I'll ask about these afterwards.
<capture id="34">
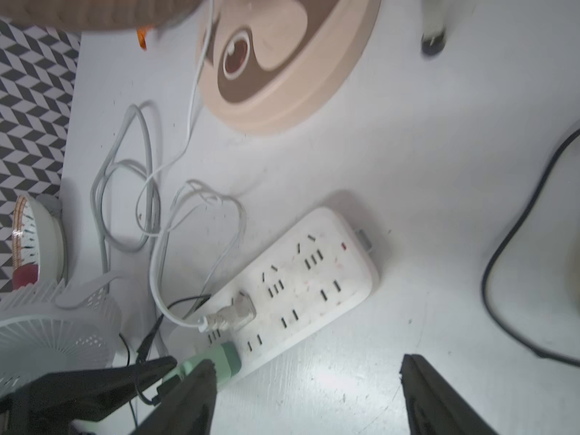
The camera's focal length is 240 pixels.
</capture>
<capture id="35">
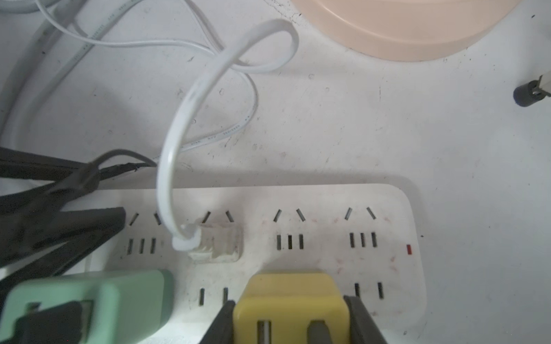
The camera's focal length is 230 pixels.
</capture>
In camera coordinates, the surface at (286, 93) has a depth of one hundred seventy-nine millimetres.
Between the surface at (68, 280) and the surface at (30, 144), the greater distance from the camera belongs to the surface at (30, 144).
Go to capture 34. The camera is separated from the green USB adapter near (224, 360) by two hundred three millimetres.
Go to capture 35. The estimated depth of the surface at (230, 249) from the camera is one hundred twenty-six millimetres.
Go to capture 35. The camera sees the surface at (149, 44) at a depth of one hundred seventy-eight millimetres.
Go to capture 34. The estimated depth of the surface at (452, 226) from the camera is one hundred sixty-nine millimetres.
